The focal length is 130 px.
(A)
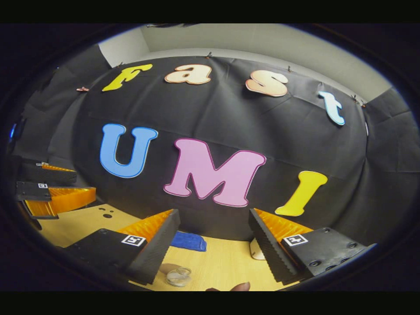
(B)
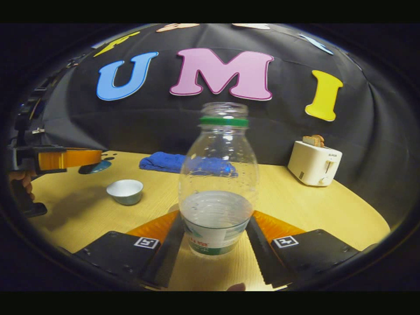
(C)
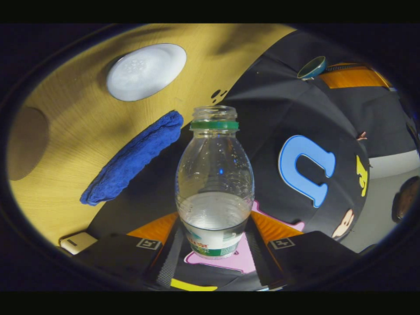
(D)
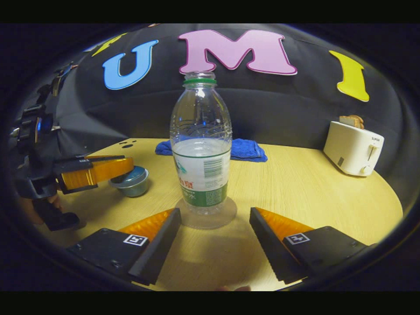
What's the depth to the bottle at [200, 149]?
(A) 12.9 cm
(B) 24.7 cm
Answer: (A) 12.9 cm
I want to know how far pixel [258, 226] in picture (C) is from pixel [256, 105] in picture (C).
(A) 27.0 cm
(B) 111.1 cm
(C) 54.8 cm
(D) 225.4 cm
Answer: (C) 54.8 cm
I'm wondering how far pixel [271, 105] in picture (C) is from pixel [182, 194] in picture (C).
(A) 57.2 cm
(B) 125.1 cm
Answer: (A) 57.2 cm
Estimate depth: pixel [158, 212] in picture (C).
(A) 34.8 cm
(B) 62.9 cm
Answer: (A) 34.8 cm
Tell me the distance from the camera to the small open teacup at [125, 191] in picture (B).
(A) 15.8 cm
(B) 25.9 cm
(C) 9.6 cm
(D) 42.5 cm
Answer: (B) 25.9 cm
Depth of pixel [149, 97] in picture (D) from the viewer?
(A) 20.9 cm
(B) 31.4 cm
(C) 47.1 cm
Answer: (C) 47.1 cm
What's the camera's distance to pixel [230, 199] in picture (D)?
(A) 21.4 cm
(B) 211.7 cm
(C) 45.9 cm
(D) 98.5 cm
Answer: (A) 21.4 cm
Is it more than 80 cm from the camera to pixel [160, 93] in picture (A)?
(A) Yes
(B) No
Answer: (B) No
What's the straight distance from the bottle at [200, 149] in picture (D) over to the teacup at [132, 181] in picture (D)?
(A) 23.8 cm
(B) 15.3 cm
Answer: (B) 15.3 cm
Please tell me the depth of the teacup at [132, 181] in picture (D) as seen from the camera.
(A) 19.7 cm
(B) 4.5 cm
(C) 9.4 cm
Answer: (A) 19.7 cm
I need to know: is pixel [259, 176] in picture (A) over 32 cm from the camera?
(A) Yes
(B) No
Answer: (A) Yes
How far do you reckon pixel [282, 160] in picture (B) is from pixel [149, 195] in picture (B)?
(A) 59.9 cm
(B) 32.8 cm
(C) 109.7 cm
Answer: (A) 59.9 cm
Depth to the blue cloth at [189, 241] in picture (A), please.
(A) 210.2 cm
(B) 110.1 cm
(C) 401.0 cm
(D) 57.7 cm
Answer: (D) 57.7 cm
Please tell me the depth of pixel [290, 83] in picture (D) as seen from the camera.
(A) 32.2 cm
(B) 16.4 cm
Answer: (A) 32.2 cm
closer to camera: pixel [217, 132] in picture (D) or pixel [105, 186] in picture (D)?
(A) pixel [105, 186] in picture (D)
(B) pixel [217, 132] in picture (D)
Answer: (B) pixel [217, 132] in picture (D)
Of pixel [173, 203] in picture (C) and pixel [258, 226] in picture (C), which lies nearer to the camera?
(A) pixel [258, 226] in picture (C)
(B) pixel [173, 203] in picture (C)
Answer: (A) pixel [258, 226] in picture (C)
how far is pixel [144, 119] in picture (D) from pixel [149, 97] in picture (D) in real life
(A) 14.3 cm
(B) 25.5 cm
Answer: (A) 14.3 cm
